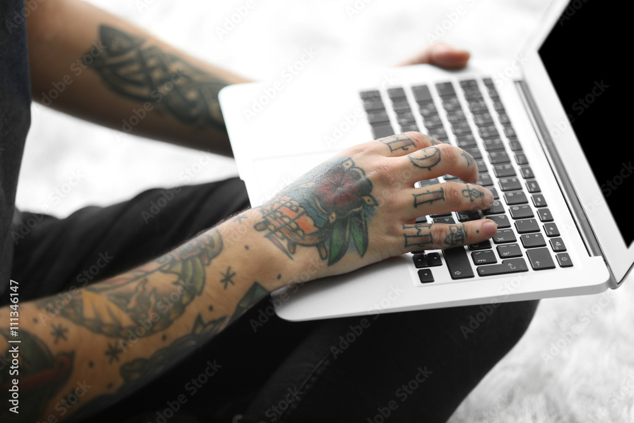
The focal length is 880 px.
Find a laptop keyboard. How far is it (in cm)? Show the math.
Location: (494, 169)
Endpoints: (425, 85), (530, 270)
Size in the image = √((530 - 425)² + (270 - 85)²) = 213 px
Real size ≈ 16.8 cm
Distance = focal length · real size / size in the image = 880 · 16.8 / 213 = 69.4 cm
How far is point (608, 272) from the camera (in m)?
0.630
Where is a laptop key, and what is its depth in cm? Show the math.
Location: (503, 267)
Endpoints: (477, 271), (525, 264)
Size in the image = √((525 - 477)² + (271 - 264)²) = 49 px
Real size ≈ 3.5 cm
Distance = focal length · real size / size in the image = 880 · 3.5 / 49 = 62.9 cm
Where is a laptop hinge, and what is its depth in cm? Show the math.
Location: (559, 172)
Endpoints: (518, 81), (603, 259)
Size in the image = √((603 - 518)² + (259 - 81)²) = 197 px
Real size ≈ 15.5 cm
Distance = focal length · real size / size in the image = 880 · 15.5 / 197 = 69.2 cm
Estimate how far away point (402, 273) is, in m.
0.625
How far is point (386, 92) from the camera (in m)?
0.754
